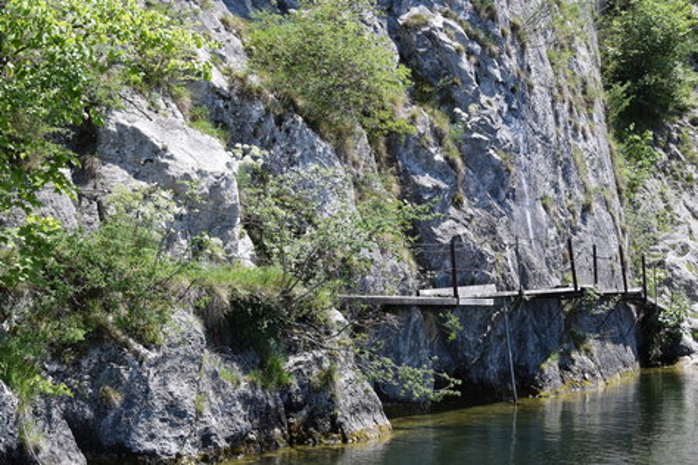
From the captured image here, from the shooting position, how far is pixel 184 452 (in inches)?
626

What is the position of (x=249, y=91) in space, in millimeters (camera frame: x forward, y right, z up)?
(24393, -2702, 3833)

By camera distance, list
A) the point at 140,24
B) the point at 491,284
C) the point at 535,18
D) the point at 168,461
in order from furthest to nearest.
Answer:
1. the point at 535,18
2. the point at 491,284
3. the point at 168,461
4. the point at 140,24

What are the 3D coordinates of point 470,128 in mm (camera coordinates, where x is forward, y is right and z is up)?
(30504, 4192, 3580)

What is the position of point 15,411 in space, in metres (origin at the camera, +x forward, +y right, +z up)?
(13.48, -4.98, -2.68)

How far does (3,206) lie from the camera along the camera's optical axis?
43.6 feet

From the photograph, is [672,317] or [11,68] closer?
[11,68]

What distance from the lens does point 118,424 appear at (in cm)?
1515

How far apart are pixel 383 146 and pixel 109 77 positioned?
1034 centimetres

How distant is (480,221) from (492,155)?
8.85ft

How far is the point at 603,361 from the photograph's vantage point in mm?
32596

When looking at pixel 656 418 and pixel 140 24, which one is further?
pixel 656 418

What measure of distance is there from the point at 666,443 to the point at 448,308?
829 centimetres

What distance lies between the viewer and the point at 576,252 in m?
34.5

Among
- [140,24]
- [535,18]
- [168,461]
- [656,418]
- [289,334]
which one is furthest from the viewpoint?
[535,18]

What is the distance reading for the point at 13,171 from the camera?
13.1 meters

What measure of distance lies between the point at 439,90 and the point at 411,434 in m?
14.3

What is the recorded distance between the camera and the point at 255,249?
21.4 metres

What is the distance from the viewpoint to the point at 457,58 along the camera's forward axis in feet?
103

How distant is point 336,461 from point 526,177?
18037 mm

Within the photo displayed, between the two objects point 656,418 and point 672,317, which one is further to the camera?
point 672,317

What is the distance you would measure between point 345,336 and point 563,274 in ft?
50.9

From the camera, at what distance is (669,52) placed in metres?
50.6
